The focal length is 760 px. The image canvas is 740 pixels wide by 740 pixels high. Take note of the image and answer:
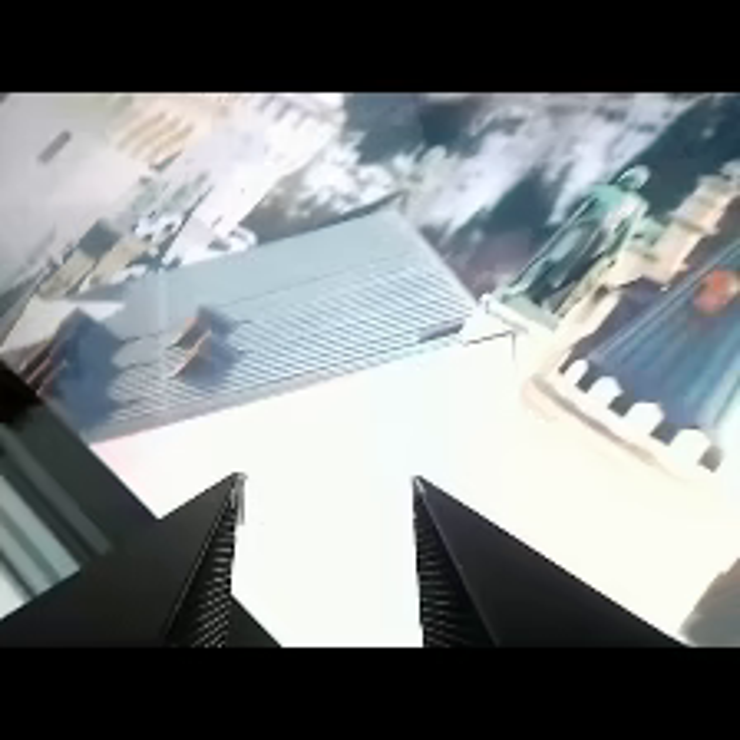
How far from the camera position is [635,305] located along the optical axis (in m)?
0.484

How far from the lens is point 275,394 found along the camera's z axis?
0.544 m

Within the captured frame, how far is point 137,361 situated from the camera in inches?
23.60

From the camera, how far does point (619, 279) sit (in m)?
0.493

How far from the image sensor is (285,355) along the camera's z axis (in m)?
0.554

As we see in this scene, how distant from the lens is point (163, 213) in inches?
25.58

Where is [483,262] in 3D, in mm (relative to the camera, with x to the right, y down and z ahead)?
(114, -104, 533)

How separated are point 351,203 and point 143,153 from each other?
0.720 ft

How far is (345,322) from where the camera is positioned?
54.9 centimetres

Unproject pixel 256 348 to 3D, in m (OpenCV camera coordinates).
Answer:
(-0.049, -0.047, 0.565)

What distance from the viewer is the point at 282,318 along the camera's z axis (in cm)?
56.8

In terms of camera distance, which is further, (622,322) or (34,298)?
(34,298)

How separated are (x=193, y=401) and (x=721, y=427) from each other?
35.2 cm

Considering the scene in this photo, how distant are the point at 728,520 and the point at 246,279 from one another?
371 millimetres

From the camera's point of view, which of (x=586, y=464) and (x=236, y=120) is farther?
(x=236, y=120)

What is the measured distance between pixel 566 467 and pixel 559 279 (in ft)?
0.438

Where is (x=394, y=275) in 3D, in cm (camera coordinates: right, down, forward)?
(5.4, -9.8, 55.2)

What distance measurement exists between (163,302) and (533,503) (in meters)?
0.333

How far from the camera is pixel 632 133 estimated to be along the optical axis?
0.530m

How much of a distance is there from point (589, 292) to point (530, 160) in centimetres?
12.0
